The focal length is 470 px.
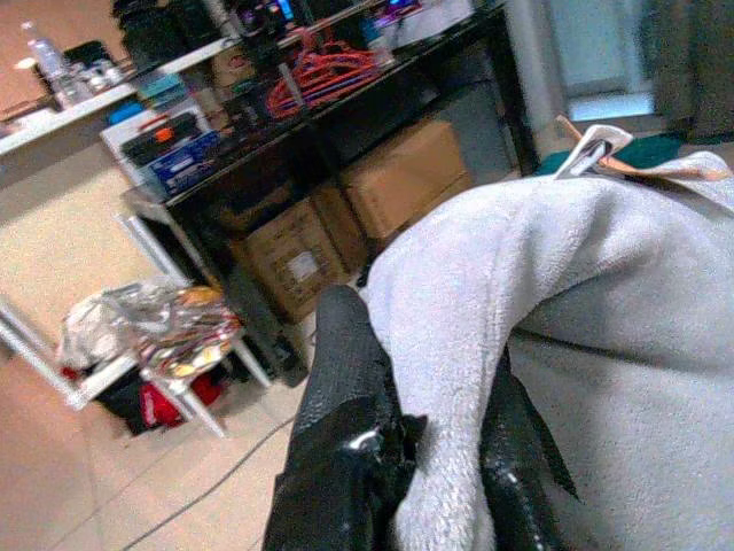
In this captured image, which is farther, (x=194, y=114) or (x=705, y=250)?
(x=194, y=114)

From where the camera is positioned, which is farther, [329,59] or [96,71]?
[96,71]

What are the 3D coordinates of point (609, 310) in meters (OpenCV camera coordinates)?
(0.047, 0.008, 0.091)

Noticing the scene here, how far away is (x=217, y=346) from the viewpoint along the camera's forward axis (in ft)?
4.107

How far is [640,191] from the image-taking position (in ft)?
0.320

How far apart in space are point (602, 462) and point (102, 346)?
1662 millimetres

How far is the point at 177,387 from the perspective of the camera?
1.248 metres

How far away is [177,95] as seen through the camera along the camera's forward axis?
1516 mm

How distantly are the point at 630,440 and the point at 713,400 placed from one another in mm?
19

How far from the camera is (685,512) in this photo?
0.085 meters

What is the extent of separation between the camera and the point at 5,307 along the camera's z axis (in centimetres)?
147.9

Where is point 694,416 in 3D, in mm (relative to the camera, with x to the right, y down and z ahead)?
(63, 28, 89)

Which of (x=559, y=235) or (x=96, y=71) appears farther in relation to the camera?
(x=96, y=71)

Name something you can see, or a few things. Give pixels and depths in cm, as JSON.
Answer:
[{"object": "fabric", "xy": [549, 287], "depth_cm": 7.8}]

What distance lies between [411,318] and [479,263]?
0.014m

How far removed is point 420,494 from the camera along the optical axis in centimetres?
5.7

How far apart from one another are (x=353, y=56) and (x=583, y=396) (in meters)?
1.194

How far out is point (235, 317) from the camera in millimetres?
1300
